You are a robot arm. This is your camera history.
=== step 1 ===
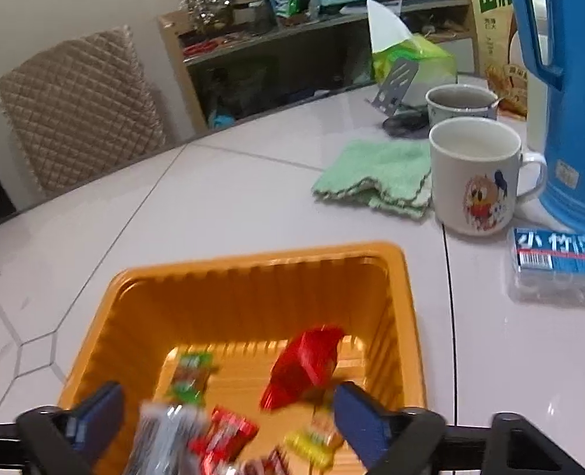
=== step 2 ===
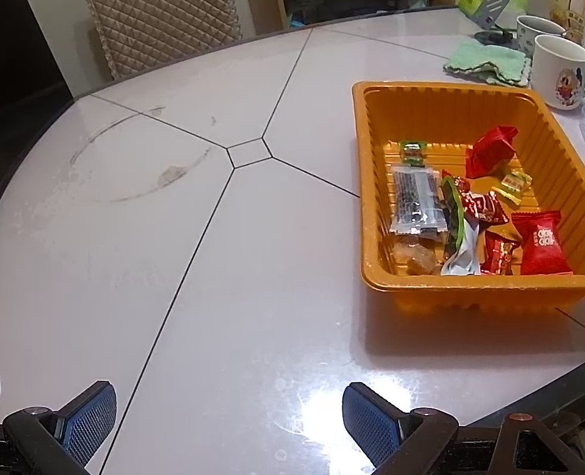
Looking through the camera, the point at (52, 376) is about 325mm away.
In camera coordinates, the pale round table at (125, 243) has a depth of 427mm.
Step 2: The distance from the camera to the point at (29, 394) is 313mm.
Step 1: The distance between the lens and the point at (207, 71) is 1347mm.
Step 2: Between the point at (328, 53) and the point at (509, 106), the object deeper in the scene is the point at (328, 53).
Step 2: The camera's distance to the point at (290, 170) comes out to 472mm.
